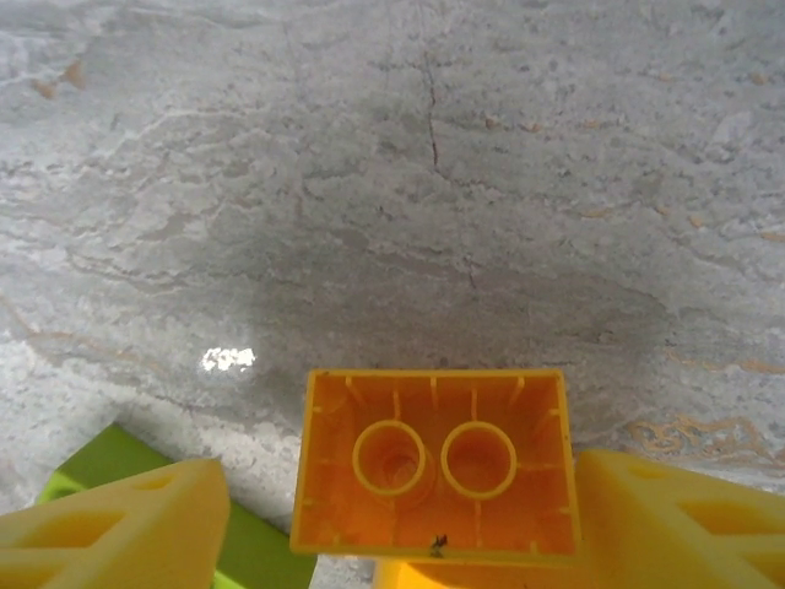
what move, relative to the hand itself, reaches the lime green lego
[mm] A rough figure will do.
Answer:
34 mm left, 34 mm down, 6 mm forward.
